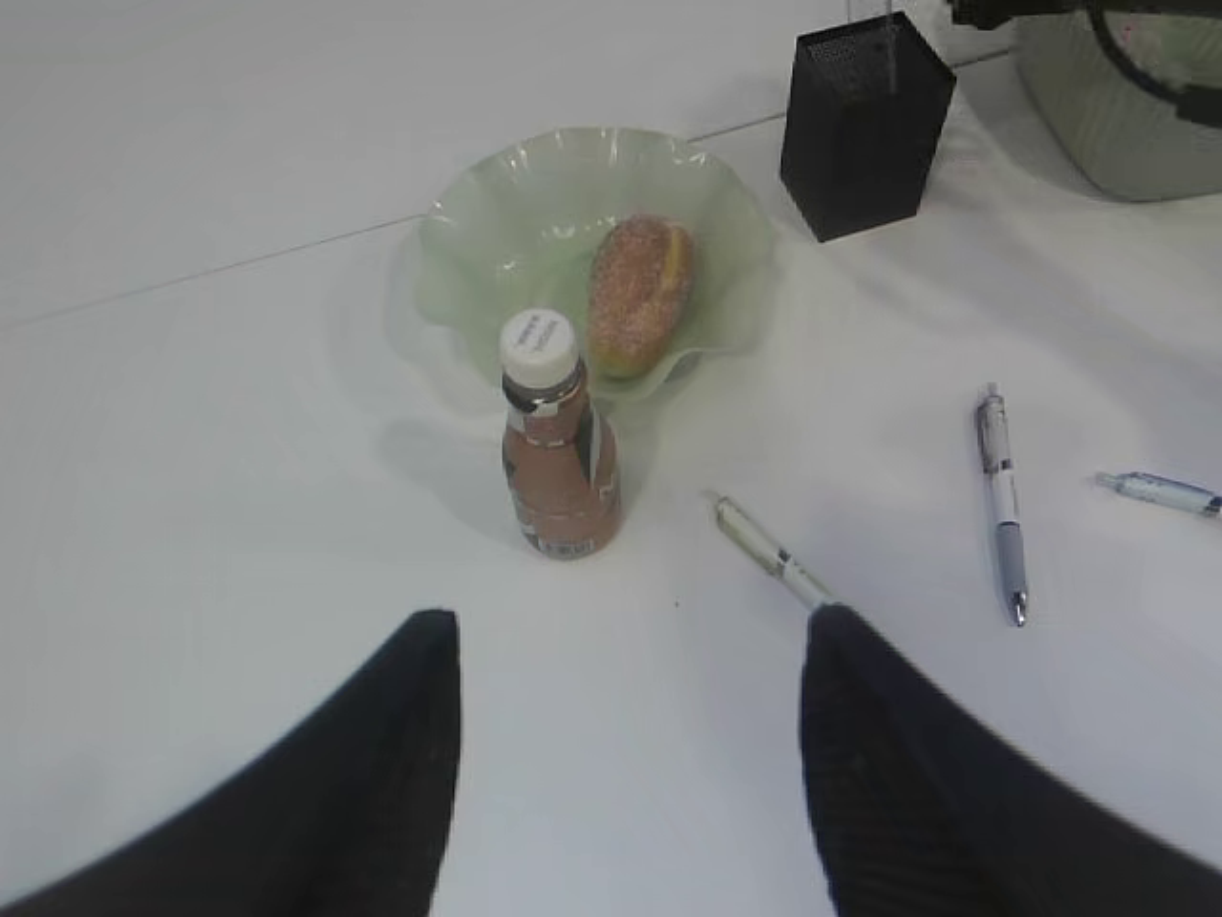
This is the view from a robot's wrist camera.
Side to side, the width of the bottle is about 51 millimeters.
Taking depth into account, the pen seen at (x=774, y=554) and the bottle seen at (x=558, y=461) are 139 millimeters apart.
The range from the camera to the pen is 500 millimeters.
